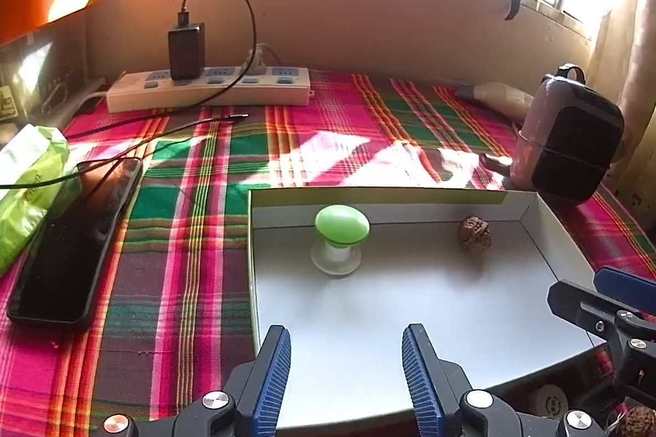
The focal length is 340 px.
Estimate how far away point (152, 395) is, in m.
0.145
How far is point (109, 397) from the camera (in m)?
0.137
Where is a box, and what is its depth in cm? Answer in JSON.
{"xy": [483, 309], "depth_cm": 21.7}
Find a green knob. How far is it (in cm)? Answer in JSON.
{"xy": [344, 226], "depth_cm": 20.4}
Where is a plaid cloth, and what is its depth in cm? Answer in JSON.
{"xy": [165, 341], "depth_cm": 16.6}
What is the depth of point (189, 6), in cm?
37.4
